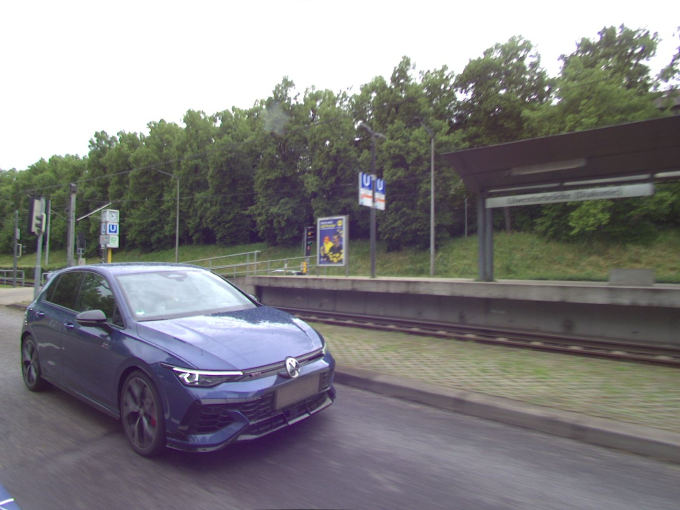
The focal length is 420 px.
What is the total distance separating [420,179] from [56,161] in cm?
6619

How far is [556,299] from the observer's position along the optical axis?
9357 millimetres

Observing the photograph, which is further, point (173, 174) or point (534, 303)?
point (173, 174)

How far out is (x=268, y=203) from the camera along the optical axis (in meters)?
41.7

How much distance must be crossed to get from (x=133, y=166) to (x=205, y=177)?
1314 centimetres

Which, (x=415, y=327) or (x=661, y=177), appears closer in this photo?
(x=415, y=327)

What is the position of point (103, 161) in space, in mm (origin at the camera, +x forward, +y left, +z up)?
(58294, 33902, 13079)

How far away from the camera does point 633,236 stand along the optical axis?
28.6m

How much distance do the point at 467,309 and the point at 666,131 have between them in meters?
5.45

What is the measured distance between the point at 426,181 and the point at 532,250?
8776 millimetres

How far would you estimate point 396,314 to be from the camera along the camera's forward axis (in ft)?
40.8

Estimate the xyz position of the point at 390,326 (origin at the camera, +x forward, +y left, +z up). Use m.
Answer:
(10.78, -1.25, -1.74)

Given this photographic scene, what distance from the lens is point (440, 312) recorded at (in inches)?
459

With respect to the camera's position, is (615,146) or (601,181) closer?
(615,146)

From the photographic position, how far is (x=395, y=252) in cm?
3611

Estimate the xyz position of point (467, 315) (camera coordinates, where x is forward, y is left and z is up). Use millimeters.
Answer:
(11190, -3250, -1503)

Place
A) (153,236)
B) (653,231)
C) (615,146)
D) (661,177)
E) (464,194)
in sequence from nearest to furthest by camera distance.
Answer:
(615,146) < (661,177) < (653,231) < (464,194) < (153,236)

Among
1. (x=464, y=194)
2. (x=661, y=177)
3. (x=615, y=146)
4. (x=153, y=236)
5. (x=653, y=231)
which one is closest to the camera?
(x=615, y=146)

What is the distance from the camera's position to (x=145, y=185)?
54.3 m

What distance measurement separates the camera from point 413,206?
34321 mm

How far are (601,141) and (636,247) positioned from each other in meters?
21.8

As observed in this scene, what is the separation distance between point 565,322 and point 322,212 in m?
29.4

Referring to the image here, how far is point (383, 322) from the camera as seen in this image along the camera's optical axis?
36.2ft
